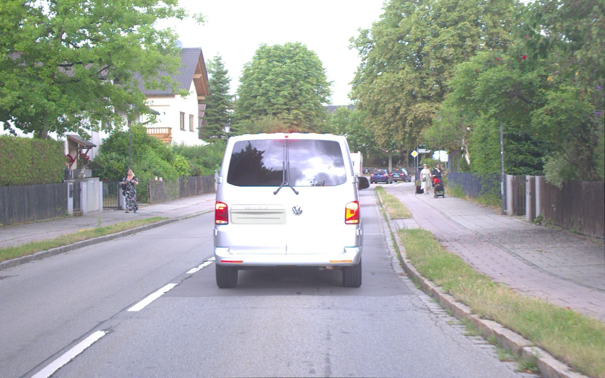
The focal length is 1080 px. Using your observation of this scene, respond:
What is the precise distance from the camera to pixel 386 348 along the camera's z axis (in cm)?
912

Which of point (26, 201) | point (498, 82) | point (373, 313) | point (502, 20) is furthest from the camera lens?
point (502, 20)

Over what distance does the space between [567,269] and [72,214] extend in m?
20.9

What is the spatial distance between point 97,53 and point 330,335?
2114 centimetres

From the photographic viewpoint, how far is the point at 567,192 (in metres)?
22.9

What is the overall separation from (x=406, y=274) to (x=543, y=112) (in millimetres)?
6044

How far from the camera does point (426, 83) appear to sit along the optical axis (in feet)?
201

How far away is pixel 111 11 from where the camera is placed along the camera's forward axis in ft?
103

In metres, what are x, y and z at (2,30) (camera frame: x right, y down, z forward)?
(-9.25, -4.77, 33.56)

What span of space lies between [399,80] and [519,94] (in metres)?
41.1

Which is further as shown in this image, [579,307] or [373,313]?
[373,313]

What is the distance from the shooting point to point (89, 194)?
3473cm

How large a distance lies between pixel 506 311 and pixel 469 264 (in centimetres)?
481

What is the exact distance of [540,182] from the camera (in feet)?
87.0

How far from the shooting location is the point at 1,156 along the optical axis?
26.4 metres

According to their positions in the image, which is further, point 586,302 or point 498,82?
point 498,82

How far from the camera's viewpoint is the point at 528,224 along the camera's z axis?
1008 inches

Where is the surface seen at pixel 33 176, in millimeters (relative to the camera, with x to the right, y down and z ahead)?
(-7174, -226, 29051)

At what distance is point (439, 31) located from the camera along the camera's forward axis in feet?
200

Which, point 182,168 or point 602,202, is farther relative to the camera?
point 182,168

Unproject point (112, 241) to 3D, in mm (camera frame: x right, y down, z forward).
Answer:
(-4107, 1233, 23657)

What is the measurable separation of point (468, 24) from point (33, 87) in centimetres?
3533

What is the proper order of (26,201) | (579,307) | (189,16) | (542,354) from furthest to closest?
(189,16), (26,201), (579,307), (542,354)
